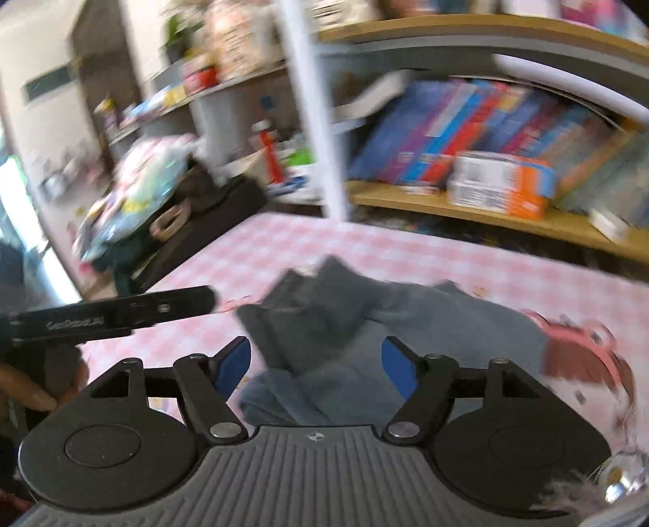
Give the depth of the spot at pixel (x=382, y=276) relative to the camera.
396 mm
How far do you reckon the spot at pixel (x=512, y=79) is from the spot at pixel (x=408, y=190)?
265 mm
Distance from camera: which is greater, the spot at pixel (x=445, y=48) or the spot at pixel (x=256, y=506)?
the spot at pixel (x=445, y=48)
